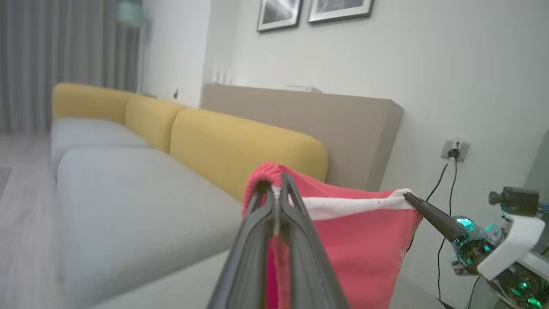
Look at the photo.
How far from the camera would you say the spot at pixel (79, 103) is? Reply in plain English.
Answer:
The depth of the spot at pixel (79, 103) is 2.03 m.
Need depth of the spot at pixel (157, 31) from the camera. Reply in plain English.
Answer:
The spot at pixel (157, 31) appears at a camera distance of 2.49 m.
How much distance separates the camera from the spot at pixel (347, 41)? Reply in plain English.
Answer:
The spot at pixel (347, 41) has a depth from the camera of 1.25 m.
The spot at pixel (108, 140) and the spot at pixel (303, 20): distance? Reply in plain English.
Answer:
Going straight from the spot at pixel (108, 140) to the spot at pixel (303, 20) covers 1.57 m.
Is the spot at pixel (238, 111) nearer than 0.9 m to the camera or not? Yes or no?
Answer:
no
For this photo, is the spot at pixel (108, 140) or the spot at pixel (185, 13) closer to the camera? Reply in plain English.
Answer:
Comparing the spot at pixel (108, 140) and the spot at pixel (185, 13), the smaller distance from the camera belongs to the spot at pixel (108, 140).
Depth estimate for the spot at pixel (303, 20), please. Reply in plain English.
Answer:
From the viewpoint of this photo, the spot at pixel (303, 20) is 1.45 m away.
How far is it from the spot at pixel (157, 31) over to the spot at pixel (238, 111)? Reply in plain English.
Answer:
The distance from the spot at pixel (157, 31) to the spot at pixel (238, 111) is 1.96 m.
